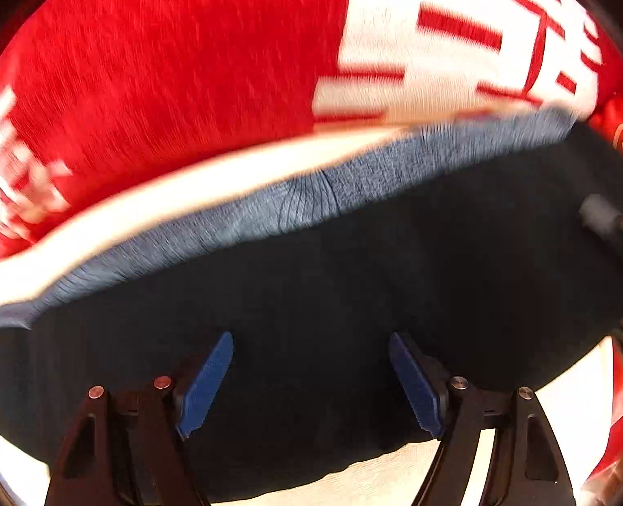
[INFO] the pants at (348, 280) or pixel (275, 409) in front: Pixel (275, 409).
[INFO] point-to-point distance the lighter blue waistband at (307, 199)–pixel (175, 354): 120 mm.
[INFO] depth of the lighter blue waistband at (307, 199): 152 mm.
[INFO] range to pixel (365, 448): 93 mm.
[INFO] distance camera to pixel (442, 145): 155 mm.
